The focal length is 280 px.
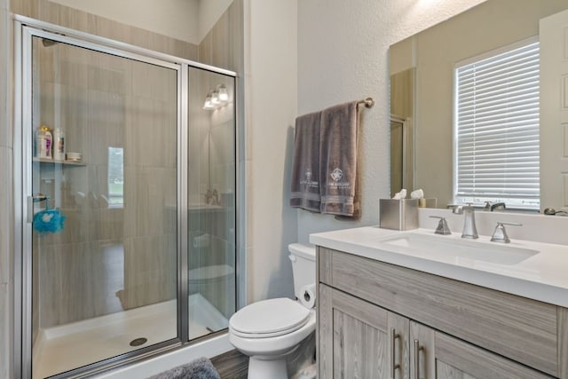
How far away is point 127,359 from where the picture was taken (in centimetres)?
156

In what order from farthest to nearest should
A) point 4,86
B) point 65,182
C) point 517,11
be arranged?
point 65,182 > point 4,86 > point 517,11

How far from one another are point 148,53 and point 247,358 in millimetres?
1989

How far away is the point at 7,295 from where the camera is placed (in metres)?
1.22

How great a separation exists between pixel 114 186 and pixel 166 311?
988 mm

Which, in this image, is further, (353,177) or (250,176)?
(250,176)

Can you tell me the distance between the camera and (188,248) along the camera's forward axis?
1.90 meters

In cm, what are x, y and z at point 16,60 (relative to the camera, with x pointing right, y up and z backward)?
(-128, 61, -132)

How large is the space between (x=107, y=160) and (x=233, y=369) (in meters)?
1.65

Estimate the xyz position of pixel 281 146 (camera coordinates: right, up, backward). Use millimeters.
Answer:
(-16, 316, -2014)

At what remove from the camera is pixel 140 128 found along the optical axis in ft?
6.95

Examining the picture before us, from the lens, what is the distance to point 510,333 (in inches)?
24.5

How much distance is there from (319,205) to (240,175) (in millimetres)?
591

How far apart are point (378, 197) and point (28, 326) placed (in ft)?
6.21

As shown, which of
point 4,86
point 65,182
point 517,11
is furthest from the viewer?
point 65,182

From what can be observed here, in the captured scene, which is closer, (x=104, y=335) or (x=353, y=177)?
(x=353, y=177)

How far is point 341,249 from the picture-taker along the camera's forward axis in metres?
1.03

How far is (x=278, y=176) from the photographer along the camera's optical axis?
1999 mm

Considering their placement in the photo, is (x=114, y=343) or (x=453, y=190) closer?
(x=453, y=190)

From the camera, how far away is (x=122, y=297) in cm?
212

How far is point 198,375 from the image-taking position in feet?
4.96

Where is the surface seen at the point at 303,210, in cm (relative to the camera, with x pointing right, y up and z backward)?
(14, -16, -205)

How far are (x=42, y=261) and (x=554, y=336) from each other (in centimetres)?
241
